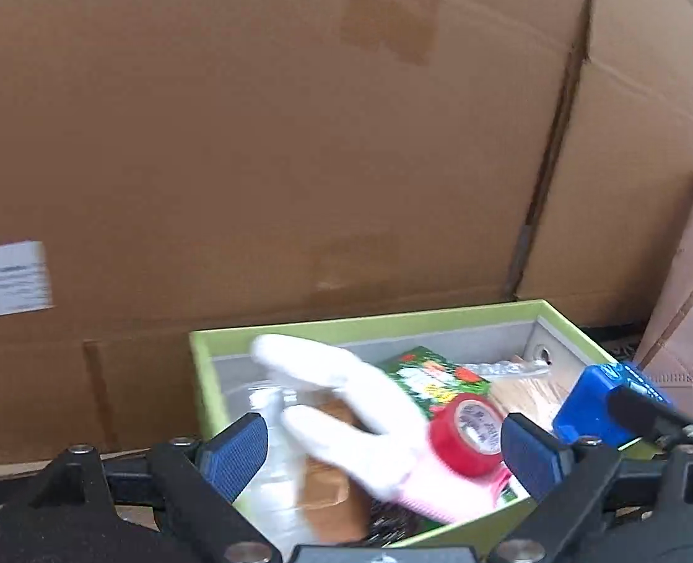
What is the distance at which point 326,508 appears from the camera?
195 mm

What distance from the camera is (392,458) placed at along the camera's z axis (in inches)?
8.21

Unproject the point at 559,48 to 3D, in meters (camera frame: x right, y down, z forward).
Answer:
(0.157, -0.180, 0.290)

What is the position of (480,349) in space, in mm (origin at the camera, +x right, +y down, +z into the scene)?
(106, 53, 351)

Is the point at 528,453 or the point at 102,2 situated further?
the point at 102,2

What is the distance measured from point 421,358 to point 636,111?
30.4cm

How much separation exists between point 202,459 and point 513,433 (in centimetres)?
8.3

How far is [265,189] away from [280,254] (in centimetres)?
4.2

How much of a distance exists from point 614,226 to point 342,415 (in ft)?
1.112

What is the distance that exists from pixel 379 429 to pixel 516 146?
0.229m

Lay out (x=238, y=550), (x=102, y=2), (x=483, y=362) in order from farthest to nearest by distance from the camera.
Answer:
1. (x=483, y=362)
2. (x=102, y=2)
3. (x=238, y=550)

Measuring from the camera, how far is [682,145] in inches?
15.52

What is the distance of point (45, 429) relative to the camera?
9.52 inches

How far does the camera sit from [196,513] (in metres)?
0.071

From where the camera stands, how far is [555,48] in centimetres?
28.9

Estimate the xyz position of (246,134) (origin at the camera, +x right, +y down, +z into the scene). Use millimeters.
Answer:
(-53, -77, 229)

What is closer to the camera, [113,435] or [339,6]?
[339,6]

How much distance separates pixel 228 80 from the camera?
21.0 cm

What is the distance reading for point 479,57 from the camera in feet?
0.874

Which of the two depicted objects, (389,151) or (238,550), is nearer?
(238,550)

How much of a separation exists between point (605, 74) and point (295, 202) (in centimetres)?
27.7

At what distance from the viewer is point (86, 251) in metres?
0.215

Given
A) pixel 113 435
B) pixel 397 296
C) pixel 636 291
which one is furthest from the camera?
pixel 636 291
